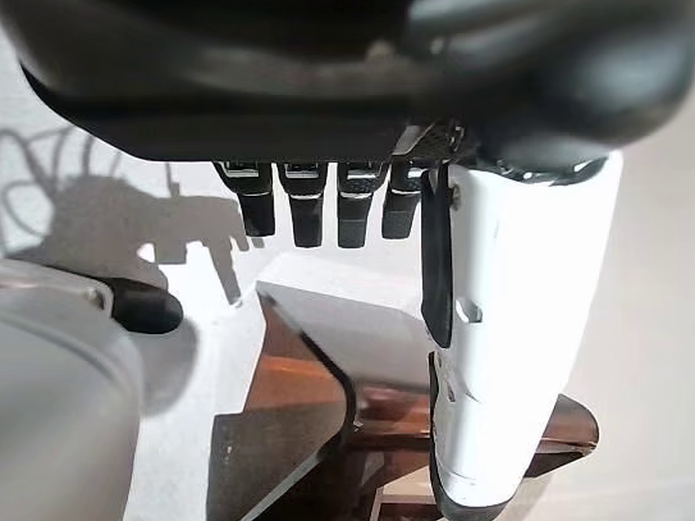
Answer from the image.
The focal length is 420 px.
> Tell me: the point at (17,167) or the point at (236,361), which is nearer the camera? Reply in plain English.
Comparing the point at (17,167) with the point at (236,361), the nearer to the camera is the point at (17,167).
> What depth does the camera see the point at (151,238) at? Reply in plain English.
In camera coordinates, the point at (151,238) has a depth of 58.1 centimetres.
> is the camera less than 78 centimetres away from the point at (184,466)
yes
> The point at (677,192) vs the point at (232,470): how much deeper into the scene is the first? Reply in plain English.
The depth of the point at (677,192) minus the depth of the point at (232,470) comes out to 43.3 centimetres.
> The point at (232,470) is how far from the point at (677,192)? Reply in plain English.
The real-world distance between the point at (677,192) and the point at (232,470) is approximately 119.6 centimetres.
